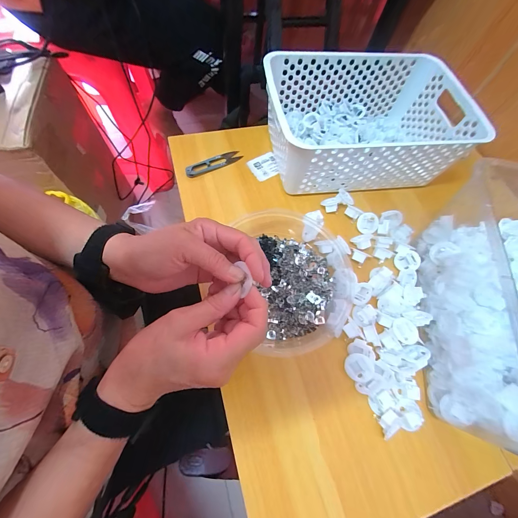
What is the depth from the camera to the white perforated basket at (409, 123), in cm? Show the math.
Edge pixels: (270, 142), (494, 127)
Actual size across the view ≈ 36.5 cm
Size in the image = √((494 - 270)² + (142 - 127)²) = 225 px
Focal length ≈ 250 px
Depth = focal length × actual size / size in the image = 250 × 36.5 / 225 = 40.6 cm
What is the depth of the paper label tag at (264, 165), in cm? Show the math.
Edge pixels: (251, 173), (276, 162)
Actual size across the view ≈ 4.7 cm
Size in the image = √((276 - 251)² + (173 - 162)²) = 27 px
Depth = focal length × actual size / size in the image = 250 × 4.7 / 27 = 43.5 cm
